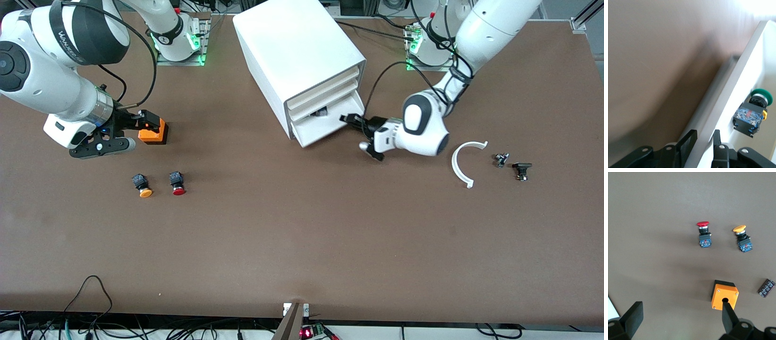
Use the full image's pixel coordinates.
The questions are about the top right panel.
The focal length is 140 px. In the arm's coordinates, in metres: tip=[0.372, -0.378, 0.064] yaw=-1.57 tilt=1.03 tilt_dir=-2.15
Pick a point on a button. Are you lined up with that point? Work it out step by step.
Button: at (753, 114)
Spot straight below the gripper: (667, 114)
Gap right in the picture ≈ 0.076 m
Gap up in the picture ≈ -0.007 m
Picture right, in the arm's axes = (cos(yaw), sin(yaw)) = (cos(-1.57), sin(-1.57)) = (0.001, -1.000)
Picture up, in the arm's axes = (-sin(yaw), cos(yaw)) = (1.000, 0.001)
Move = gap right * picture right + gap up * picture up = 0.076 * (0.001, -1.000) + (-0.007) * (1.000, 0.001) = (-0.007, -0.076) m
Goal = tip + move = (0.372, -0.378) + (-0.007, -0.076) = (0.365, -0.454) m
Distance to move = sqrt((-0.007)^2 + (-0.076)^2) = 0.076 m
Lined up (within 0.02 m)? 0.076 >= 0.02, so no
